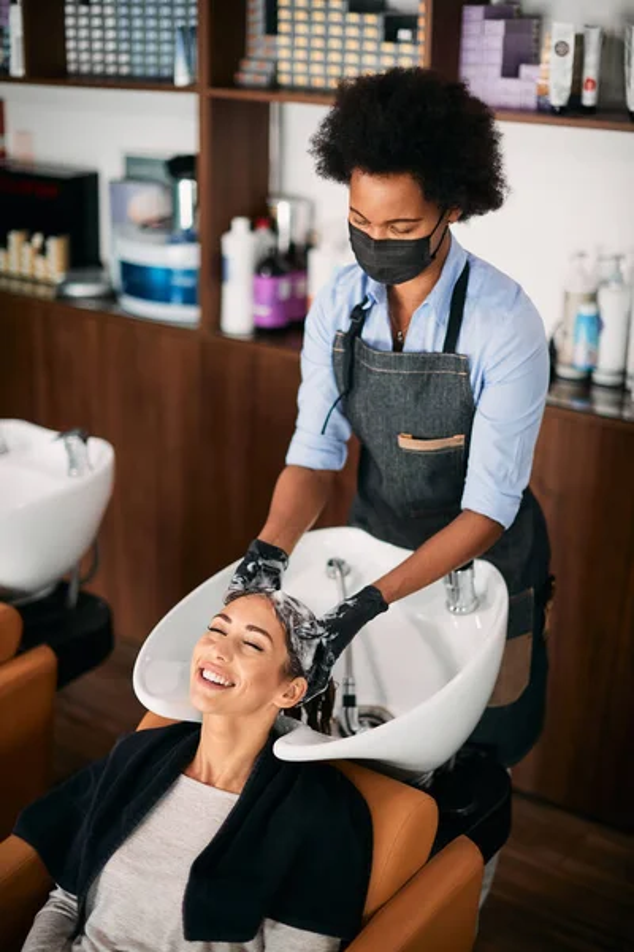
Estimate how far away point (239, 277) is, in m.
2.723
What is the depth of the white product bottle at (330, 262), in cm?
271.9
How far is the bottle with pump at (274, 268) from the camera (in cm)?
274.2
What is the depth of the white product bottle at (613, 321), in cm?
235.5
